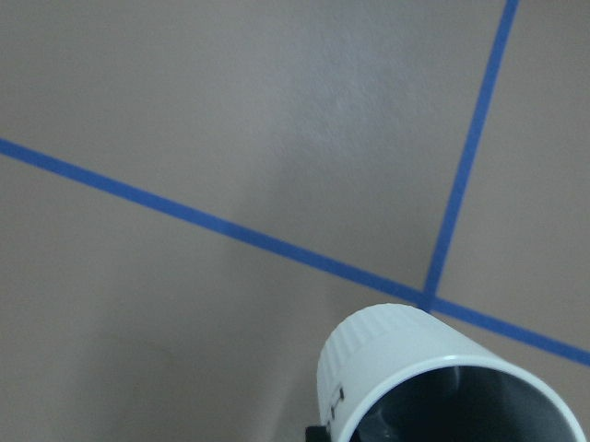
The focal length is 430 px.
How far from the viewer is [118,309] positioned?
28.0 centimetres

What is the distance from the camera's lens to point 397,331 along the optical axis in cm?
17.2

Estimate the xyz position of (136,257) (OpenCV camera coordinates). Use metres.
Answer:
(-0.107, 0.025, 0.286)

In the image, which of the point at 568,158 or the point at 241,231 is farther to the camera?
the point at 568,158

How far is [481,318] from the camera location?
0.974 feet

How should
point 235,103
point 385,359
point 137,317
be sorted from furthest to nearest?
point 235,103 → point 137,317 → point 385,359

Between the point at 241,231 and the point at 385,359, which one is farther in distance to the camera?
the point at 241,231

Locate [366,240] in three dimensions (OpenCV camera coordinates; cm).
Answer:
(4.9, 1.5, 29.9)

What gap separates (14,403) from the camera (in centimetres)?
26.8

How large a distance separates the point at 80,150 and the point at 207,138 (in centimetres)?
8.7

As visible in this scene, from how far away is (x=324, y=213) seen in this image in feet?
0.982

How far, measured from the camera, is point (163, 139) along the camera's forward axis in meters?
0.298

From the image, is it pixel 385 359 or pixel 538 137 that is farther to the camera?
pixel 538 137

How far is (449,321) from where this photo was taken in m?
0.295

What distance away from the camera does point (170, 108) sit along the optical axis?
30.1cm

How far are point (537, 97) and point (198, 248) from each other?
0.276 meters

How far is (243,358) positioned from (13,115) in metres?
0.229

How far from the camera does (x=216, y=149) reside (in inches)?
11.80

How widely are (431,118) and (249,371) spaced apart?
0.221 meters

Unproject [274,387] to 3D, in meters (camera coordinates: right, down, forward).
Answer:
(-0.014, 0.110, 0.281)

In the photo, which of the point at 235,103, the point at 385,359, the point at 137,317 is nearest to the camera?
the point at 385,359

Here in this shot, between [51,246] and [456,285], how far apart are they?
27.7cm

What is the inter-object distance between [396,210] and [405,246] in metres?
0.026
